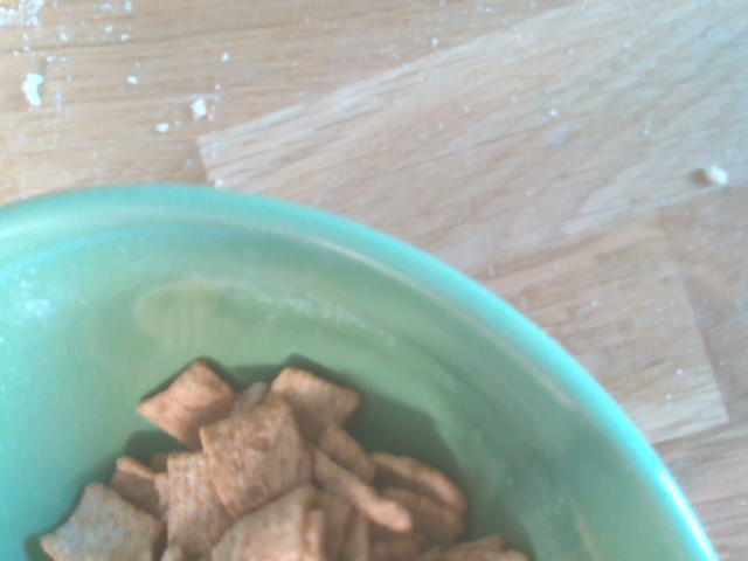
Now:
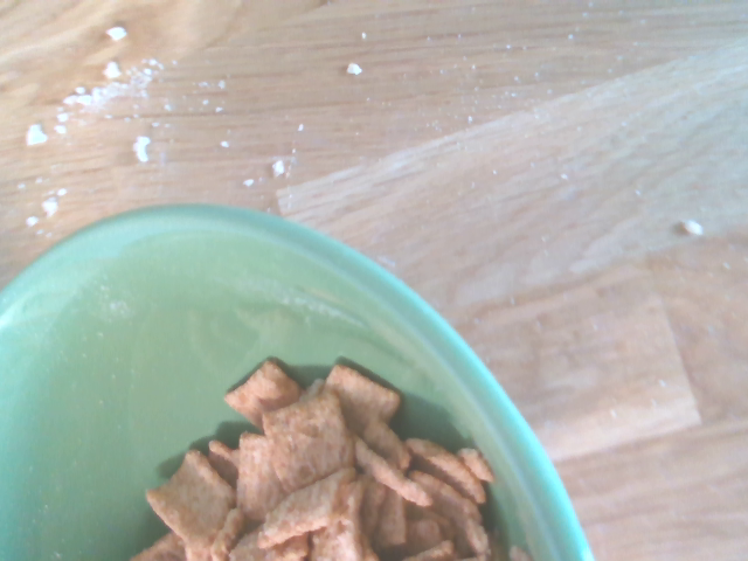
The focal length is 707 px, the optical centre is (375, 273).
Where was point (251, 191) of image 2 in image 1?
[167, 138]
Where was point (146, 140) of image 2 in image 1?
[39, 79]
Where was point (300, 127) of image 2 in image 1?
[225, 57]
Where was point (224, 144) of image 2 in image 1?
[133, 80]
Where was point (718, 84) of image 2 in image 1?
out of view
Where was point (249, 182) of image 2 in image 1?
[163, 127]
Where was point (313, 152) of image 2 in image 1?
[242, 88]
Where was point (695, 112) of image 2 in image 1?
[720, 28]
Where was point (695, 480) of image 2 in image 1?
[721, 494]
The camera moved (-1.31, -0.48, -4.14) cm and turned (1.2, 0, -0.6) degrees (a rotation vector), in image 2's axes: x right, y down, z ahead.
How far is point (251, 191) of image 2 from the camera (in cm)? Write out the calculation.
Match in image 1: (167, 138)
Lens distortion: small
Without the rotation = (167, 138) rotated by (-1.2, 0, 0.6) degrees = (169, 151)
Disparity in x = 169 − 251 = -82 px
Pixels from centre = 169 − 375 = -206 px
Depth = (focal length × move right − pixels from centre × move ahead) ÷ disparity = (707 × (-1.31) − (-206) × (-4.14)) ÷ (-82) = (-926.17 − 852.84) ÷ (-82) = -1779.01 ÷ (-82) = 21.7 cm
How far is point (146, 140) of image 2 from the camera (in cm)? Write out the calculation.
Match in image 1: (39, 79)
Lens distortion: small
Without the rotation = (39, 79) rotated by (-1.2, 0, 0.6) degrees = (43, 91)
Disparity in x = 43 − 146 = -103 px
Pixels from centre = 43 − 375 = -332 px
Depth = (focal length × move right − pixels from centre × move ahead) ÷ disparity = (707 × (-1.31) − (-332) × (-4.14)) ÷ (-103) = (-926.17 − 1374.48) ÷ (-103) = -2300.65 ÷ (-103) = 22.3 cm
